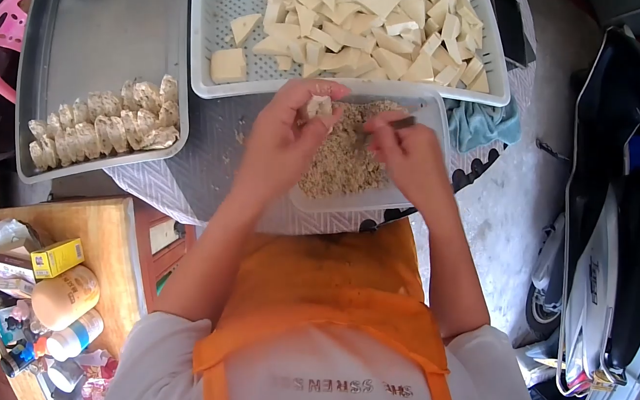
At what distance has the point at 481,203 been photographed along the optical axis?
118.8cm

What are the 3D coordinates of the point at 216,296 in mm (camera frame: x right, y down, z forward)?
(-110, 103, 295)

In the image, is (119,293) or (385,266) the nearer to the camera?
(385,266)

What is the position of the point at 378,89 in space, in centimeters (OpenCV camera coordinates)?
(7.8, -14.2, 36.4)

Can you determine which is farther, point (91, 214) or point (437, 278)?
point (91, 214)

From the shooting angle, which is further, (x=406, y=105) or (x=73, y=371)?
(x=73, y=371)

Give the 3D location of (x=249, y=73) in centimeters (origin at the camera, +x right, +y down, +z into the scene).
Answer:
(-9.1, -17.7, 37.9)

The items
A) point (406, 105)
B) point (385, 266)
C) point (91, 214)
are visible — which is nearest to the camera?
point (406, 105)

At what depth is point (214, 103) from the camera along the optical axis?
384mm

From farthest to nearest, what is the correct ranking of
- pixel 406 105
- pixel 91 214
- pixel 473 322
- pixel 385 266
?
pixel 91 214 → pixel 385 266 → pixel 406 105 → pixel 473 322

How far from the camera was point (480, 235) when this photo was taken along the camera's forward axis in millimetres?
1194

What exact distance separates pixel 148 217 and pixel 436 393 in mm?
702

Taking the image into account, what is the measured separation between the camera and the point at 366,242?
18.17 inches

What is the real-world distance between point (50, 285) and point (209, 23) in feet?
1.801

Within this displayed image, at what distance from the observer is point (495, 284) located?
1225mm

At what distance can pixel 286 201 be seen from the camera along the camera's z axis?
417mm

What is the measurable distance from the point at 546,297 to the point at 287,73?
4.165ft

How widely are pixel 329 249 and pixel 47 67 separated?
58.7 cm

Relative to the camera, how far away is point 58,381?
1.374ft

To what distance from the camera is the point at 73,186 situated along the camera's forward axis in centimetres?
93.6

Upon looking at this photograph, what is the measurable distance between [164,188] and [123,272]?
11.56 inches

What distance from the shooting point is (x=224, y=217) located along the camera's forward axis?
10.91 inches

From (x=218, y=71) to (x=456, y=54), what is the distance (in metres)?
0.342
